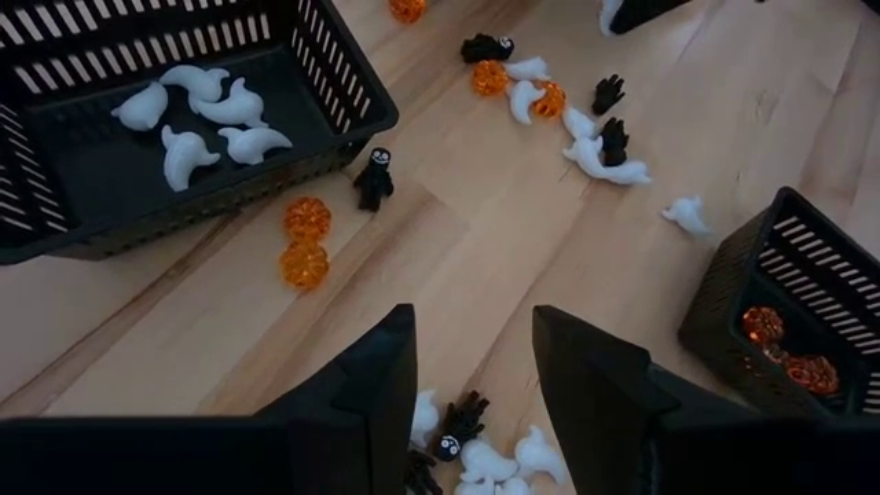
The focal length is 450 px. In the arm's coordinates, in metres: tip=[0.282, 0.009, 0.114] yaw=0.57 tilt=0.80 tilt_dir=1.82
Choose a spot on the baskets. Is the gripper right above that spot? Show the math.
Baskets: pixel (83, 206)
Going straight down, the gripper lands at: (389, 382)
Gap right in the picture ~ -0.144 m
Gap up in the picture ~ 0.070 m
Picture right, in the arm's axes = (cos(yaw), sin(yaw)) = (cos(0.57), sin(0.57)) = (0.842, 0.540)
Picture up, in the arm's axes = (-sin(yaw), cos(yaw)) = (-0.540, 0.842)
Move = gap right * picture right + gap up * picture up = -0.144 * (0.842, 0.540) + 0.070 * (-0.540, 0.842) = (-0.159, -0.019) m
New position = tip + move = (0.282, 0.009) + (-0.159, -0.019) = (0.123, -0.010) m
Distance to move = sqrt((-0.159)**2 + (-0.019)**2) = 0.160 m
Lined up (within 0.02 m)? 0.160 >= 0.02, so no
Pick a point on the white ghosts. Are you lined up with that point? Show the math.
White ghosts: pixel (239, 106)
Going straight down, the gripper lands at: (389, 382)
Gap right in the picture ~ -0.086 m
Gap up in the picture ~ 0.130 m
Picture right, in the arm's axes = (cos(yaw), sin(yaw)) = (cos(0.57), sin(0.57)) = (0.842, 0.540)
Picture up, in the arm's axes = (-sin(yaw), cos(yaw)) = (-0.540, 0.842)
Move = gap right * picture right + gap up * picture up = -0.086 * (0.842, 0.540) + 0.130 * (-0.540, 0.842) = (-0.143, 0.063) m
New position = tip + move = (0.282, 0.009) + (-0.143, 0.063) = (0.139, 0.072) m
Distance to move = sqrt((-0.143)**2 + 0.063**2) = 0.156 m
Lined up (within 0.02 m)? 0.156 >= 0.02, so no
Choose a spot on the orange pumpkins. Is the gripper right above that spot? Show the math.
Orange pumpkins: pixel (305, 219)
Going straight down, the gripper lands at: (389, 382)
Gap right in the picture ~ -0.048 m
Gap up in the picture ~ 0.075 m
Picture right, in the arm's axes = (cos(yaw), sin(yaw)) = (cos(0.57), sin(0.57)) = (0.842, 0.540)
Picture up, in the arm's axes = (-sin(yaw), cos(yaw)) = (-0.540, 0.842)
Move = gap right * picture right + gap up * picture up = -0.048 * (0.842, 0.540) + 0.075 * (-0.540, 0.842) = (-0.081, 0.037) m
New position = tip + move = (0.282, 0.009) + (-0.081, 0.037) = (0.201, 0.046) m
Distance to move = sqrt((-0.081)**2 + 0.037**2) = 0.089 m
Lined up (within 0.02 m)? 0.089 >= 0.02, so no
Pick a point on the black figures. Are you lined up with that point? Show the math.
Black figures: pixel (371, 175)
Going straight down, the gripper lands at: (389, 382)
Gap right in the picture ~ -0.018 m
Gap up in the picture ~ 0.104 m
Picture right, in the arm's axes = (cos(yaw), sin(yaw)) = (cos(0.57), sin(0.57)) = (0.842, 0.540)
Picture up, in the arm's axes = (-sin(yaw), cos(yaw)) = (-0.540, 0.842)
Move = gap right * picture right + gap up * picture up = -0.018 * (0.842, 0.540) + 0.104 * (-0.540, 0.842) = (-0.071, 0.078) m
New position = tip + move = (0.282, 0.009) + (-0.071, 0.078) = (0.211, 0.087) m
Distance to move = sqrt((-0.071)**2 + 0.078**2) = 0.105 m
Lined up (within 0.02 m)? 0.105 >= 0.02, so no
